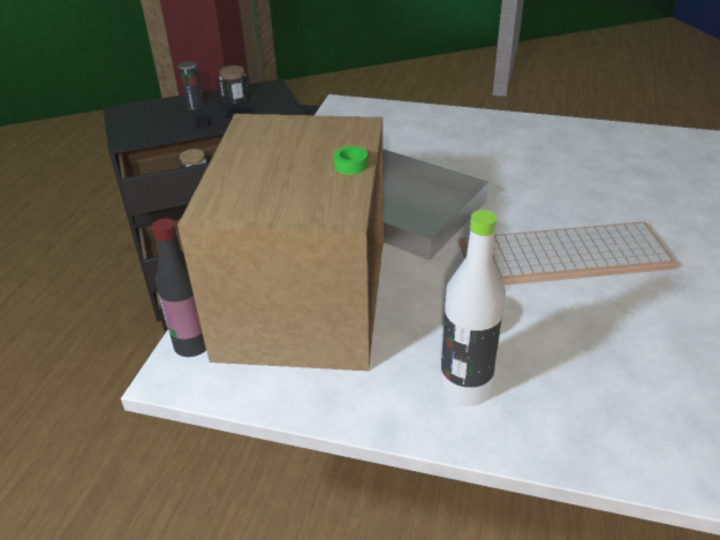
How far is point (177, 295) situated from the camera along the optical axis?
998 millimetres

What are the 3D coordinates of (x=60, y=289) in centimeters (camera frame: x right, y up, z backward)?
(-105.5, -6.9, -244.3)

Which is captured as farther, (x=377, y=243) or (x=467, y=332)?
(x=377, y=243)

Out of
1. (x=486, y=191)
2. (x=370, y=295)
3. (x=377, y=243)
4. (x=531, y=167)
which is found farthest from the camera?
(x=531, y=167)

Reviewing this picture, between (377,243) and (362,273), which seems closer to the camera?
(362,273)

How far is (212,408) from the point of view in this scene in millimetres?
998

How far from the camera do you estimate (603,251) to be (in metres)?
1.233

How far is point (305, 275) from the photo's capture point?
93.9cm

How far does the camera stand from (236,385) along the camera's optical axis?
103.1 centimetres

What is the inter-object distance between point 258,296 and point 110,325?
1498mm

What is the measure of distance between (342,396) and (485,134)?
84.6 centimetres

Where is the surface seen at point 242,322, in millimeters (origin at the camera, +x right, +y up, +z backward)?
(-170, -77, -1007)

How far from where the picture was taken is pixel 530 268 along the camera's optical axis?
47.23 inches

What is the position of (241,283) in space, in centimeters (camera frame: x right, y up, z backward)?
(-16.4, -1.9, -95.9)

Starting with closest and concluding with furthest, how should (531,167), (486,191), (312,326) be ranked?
1. (312,326)
2. (486,191)
3. (531,167)

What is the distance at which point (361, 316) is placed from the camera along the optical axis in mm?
976

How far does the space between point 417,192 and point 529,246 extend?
28.0 centimetres

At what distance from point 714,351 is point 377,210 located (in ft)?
1.919

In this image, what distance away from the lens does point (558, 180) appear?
145.1 centimetres

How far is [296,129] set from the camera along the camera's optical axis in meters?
1.103

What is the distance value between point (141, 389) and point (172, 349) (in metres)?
0.087

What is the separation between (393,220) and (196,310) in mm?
467

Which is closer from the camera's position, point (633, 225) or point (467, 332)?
point (467, 332)
